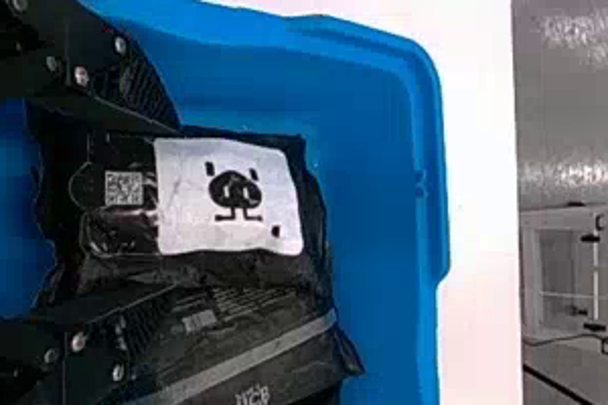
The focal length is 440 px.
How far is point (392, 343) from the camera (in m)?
0.238
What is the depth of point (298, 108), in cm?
24.9
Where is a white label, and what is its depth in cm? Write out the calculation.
Position in the image: (228, 197)
Endpoints: (229, 140), (229, 250)
Size in pixels = 250 - 140 = 110 px
True size ~ 4.9 cm
Depth = focal length * true size / size in pixels = 440 * 4.9 / 110 = 19.6 cm
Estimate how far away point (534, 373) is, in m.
1.643
